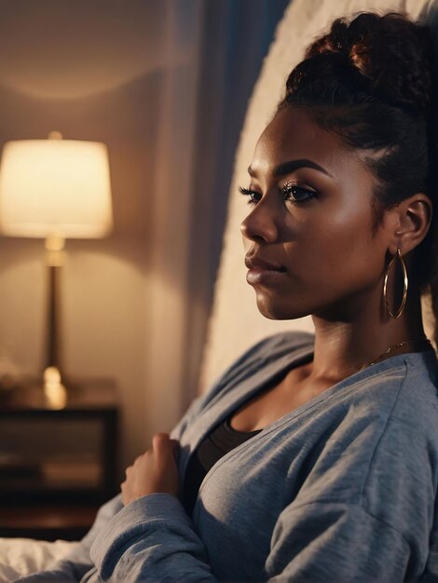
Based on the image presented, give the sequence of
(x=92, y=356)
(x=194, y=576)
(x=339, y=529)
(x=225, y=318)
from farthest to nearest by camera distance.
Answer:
(x=92, y=356) → (x=225, y=318) → (x=194, y=576) → (x=339, y=529)

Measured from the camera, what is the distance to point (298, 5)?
1689mm

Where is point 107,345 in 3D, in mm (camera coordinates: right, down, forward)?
(-394, 193, 2891)

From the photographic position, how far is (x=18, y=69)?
9.07 feet

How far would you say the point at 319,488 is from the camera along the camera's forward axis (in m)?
0.78

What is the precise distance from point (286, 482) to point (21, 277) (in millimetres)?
2123

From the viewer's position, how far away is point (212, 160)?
8.48 ft

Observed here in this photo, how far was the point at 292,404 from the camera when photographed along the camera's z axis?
3.60ft

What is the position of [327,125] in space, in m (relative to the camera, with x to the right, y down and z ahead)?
(0.13, -0.19, 0.95)

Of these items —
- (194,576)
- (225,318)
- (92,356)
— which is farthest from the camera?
(92,356)

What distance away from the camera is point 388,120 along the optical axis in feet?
3.09

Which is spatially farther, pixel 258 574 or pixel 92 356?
pixel 92 356

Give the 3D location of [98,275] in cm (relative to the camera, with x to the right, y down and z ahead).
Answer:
(-42, -6, 287)

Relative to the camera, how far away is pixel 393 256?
0.96 metres

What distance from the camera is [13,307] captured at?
9.34 feet

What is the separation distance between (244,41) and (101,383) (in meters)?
1.23

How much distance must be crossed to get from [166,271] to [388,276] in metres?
1.79

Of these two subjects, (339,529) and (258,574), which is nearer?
(339,529)

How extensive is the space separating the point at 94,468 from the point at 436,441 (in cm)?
184

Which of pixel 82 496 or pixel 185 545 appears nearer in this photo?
pixel 185 545

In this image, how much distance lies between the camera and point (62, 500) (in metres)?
2.46

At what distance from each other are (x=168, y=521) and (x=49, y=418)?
1479 millimetres

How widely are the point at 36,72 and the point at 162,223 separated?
0.68 metres
